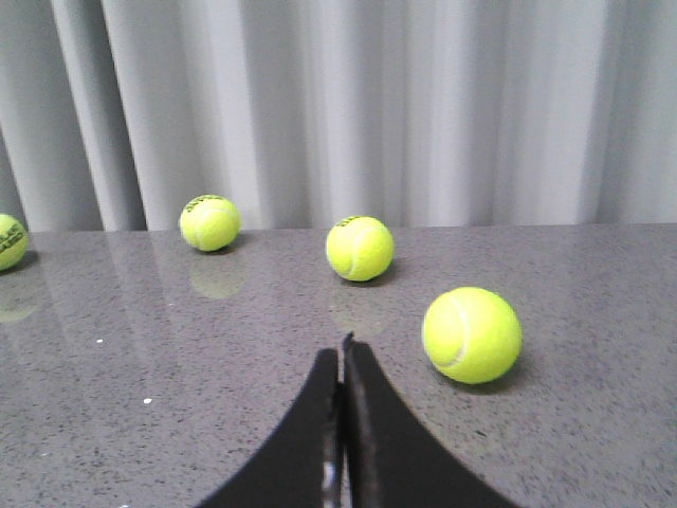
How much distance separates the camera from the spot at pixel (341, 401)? 3.6 inches
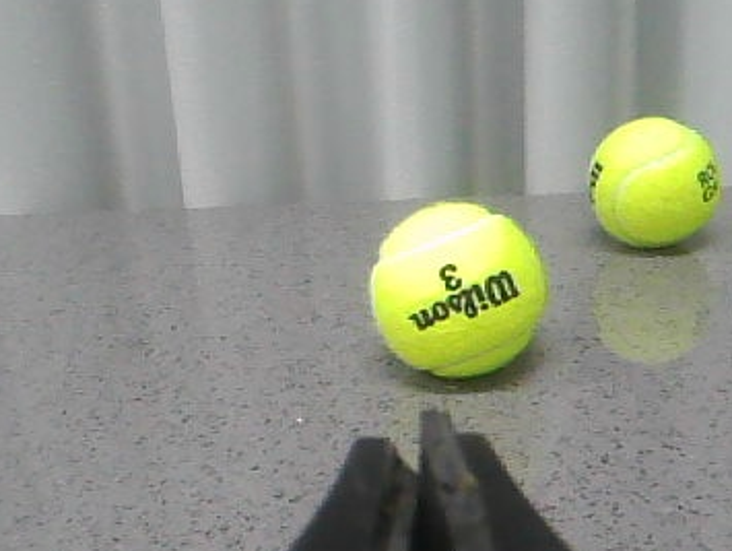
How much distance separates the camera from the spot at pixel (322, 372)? 16.2 inches
